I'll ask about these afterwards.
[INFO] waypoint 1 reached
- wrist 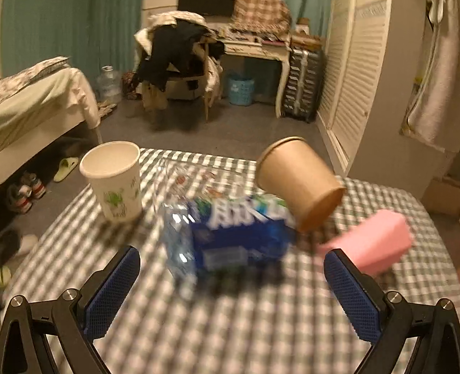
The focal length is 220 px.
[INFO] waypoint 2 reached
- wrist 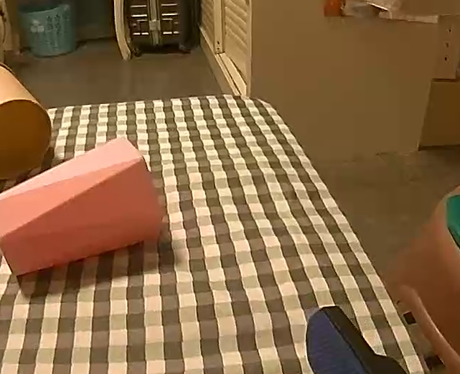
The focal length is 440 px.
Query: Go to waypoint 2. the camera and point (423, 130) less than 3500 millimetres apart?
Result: Yes.
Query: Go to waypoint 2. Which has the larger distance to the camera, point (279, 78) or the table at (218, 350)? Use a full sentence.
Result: When point (279, 78) and the table at (218, 350) are compared by camera distance, the farther is point (279, 78).
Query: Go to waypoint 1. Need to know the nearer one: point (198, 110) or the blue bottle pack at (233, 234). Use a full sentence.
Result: Comparing point (198, 110) and the blue bottle pack at (233, 234), the smaller distance from the camera belongs to the blue bottle pack at (233, 234).
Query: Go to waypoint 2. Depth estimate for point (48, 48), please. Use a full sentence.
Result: Measured from the camera, point (48, 48) is 2236 millimetres away.
